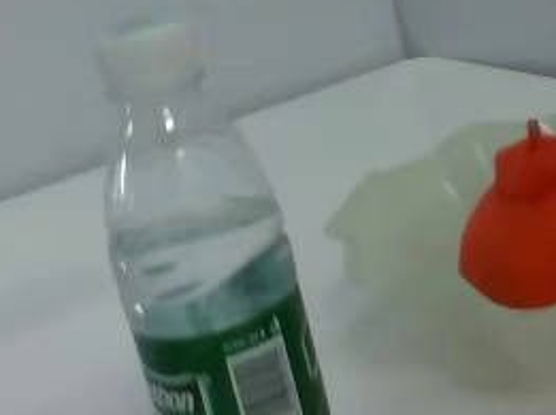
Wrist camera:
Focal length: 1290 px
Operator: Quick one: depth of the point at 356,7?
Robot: about 1029mm
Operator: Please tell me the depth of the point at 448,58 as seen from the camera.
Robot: about 1016mm
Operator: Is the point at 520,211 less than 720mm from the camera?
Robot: yes
